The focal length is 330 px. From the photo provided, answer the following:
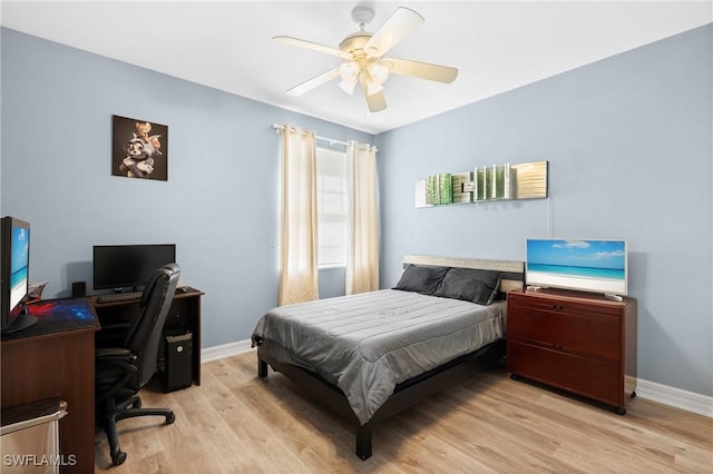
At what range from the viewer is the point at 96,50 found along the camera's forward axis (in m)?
2.76

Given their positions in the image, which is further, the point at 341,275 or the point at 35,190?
the point at 341,275

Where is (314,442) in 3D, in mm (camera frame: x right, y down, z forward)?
(-261, 1282, 2088)

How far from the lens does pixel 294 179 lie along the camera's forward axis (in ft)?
13.0

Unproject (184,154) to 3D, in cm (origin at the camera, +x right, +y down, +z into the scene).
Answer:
(-168, -81, 326)

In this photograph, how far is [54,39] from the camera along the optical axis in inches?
102

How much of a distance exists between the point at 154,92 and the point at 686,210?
452cm

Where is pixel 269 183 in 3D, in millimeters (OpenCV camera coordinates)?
(-1005, -621, 3846)

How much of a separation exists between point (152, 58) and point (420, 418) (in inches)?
142

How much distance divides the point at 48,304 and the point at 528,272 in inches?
148

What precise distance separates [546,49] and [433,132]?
1.64 metres

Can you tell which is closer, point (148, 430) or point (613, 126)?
point (148, 430)

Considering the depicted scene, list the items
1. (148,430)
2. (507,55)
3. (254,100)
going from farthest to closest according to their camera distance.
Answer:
(254,100), (507,55), (148,430)

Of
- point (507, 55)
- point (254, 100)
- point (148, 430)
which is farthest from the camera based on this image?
point (254, 100)

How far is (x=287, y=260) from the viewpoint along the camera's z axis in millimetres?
3908

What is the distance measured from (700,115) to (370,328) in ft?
9.42

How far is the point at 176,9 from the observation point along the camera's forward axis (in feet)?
7.39

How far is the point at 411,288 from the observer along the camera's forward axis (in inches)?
152

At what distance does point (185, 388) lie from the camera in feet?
9.16

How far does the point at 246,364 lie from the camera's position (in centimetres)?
332

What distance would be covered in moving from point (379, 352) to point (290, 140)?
2766mm

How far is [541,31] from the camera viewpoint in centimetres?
248

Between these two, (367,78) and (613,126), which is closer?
(367,78)
